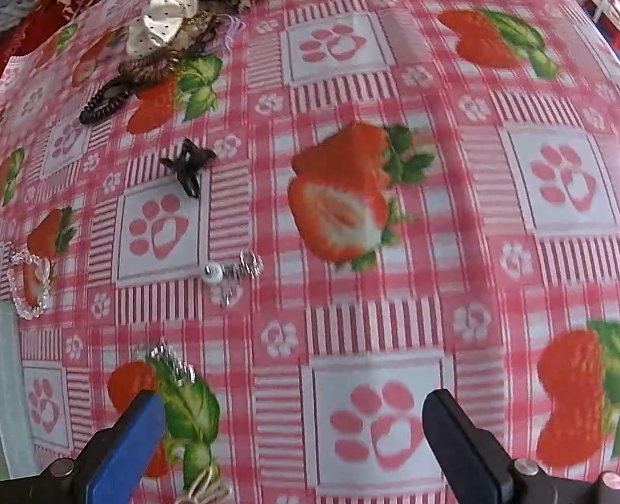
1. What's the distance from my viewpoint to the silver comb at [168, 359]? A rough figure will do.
About 19 cm.
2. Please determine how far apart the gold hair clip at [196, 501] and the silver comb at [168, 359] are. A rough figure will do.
Straight line: 9 cm.
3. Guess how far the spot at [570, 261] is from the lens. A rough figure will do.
I'd say 15 cm.
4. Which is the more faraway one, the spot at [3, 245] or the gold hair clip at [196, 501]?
The spot at [3, 245], I'd say.
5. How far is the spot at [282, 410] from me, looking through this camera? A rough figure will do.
It's roughly 17 cm from the lens.
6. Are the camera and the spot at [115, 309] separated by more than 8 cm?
yes
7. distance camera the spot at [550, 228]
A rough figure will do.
Roughly 16 cm.
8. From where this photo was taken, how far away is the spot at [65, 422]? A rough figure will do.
It's roughly 19 cm from the lens.
